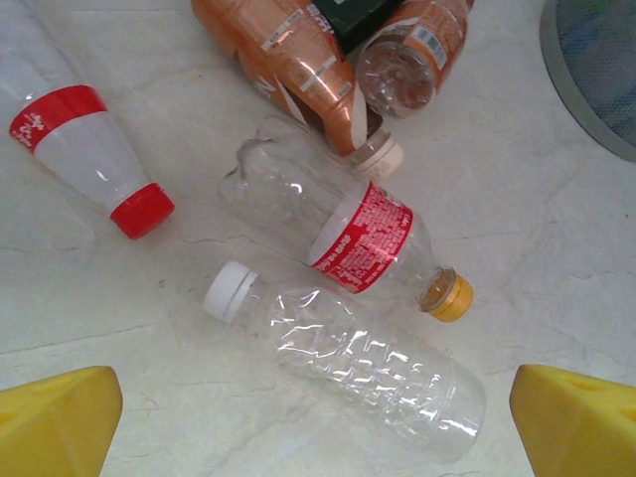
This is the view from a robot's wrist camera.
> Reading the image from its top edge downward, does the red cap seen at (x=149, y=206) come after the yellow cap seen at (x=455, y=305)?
No
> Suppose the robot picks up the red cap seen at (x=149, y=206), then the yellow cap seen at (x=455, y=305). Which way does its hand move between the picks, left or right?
Right
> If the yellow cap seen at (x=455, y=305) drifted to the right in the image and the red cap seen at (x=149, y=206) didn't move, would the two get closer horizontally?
No
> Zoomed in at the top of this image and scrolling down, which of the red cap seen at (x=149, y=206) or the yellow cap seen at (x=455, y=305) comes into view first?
The red cap
